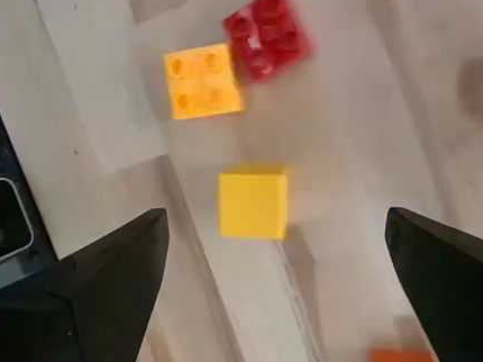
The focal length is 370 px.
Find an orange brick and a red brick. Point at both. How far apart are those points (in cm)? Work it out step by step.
Orange brick: pixel (203, 82), depth: about 17.1 cm
Red brick: pixel (269, 32), depth: about 16.1 cm
Gap in the image plane: about 3.6 cm
Depth gap = 17.1 - 16.1 = 1.0 cm
Total distance = sqrt(gap in the image plane^2 + depth gap^2) = sqrt(3.6^2 + 1.0^2) = 3.7 cm
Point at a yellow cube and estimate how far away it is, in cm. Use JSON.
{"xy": [252, 205], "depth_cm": 16.7}
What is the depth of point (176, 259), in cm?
21.2
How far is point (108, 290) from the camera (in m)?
0.070
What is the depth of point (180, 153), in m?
0.201
